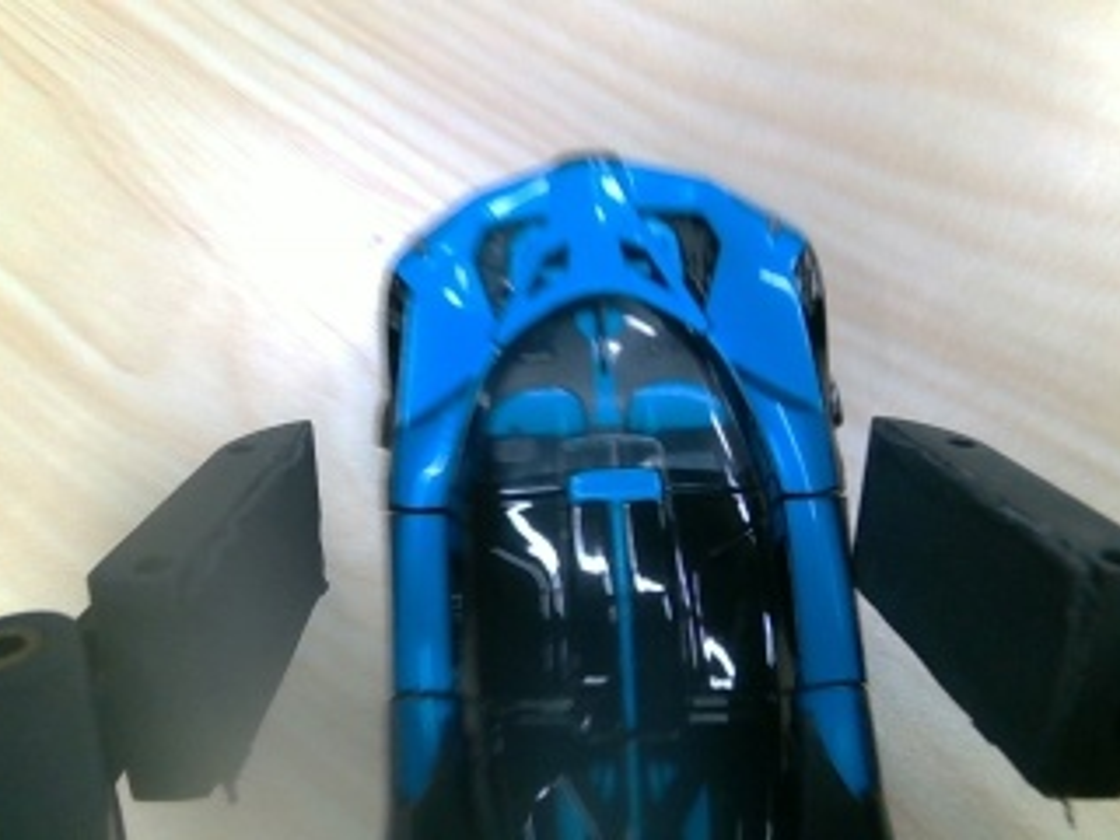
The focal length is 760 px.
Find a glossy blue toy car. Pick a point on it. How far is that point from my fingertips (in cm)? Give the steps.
Where the fingertips would meet: at (580, 463), depth ≈ 11.2 cm
Glossy blue toy car: at (631, 698), depth ≈ 6.8 cm
Ahead = object depth − fingertip depth = 6.8 − 11.2 = -4.4 cm
Right of the fingertips ≈ 0.1 cm
Down from the fingertips ≈ 1.8 cm
Distance = √(ahead² + right² + down²) = √((-4.4)² + 0.1² + 1.8²) = 4.8 cm
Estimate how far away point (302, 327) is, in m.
0.146
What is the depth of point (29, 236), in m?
0.158
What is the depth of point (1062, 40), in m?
0.149
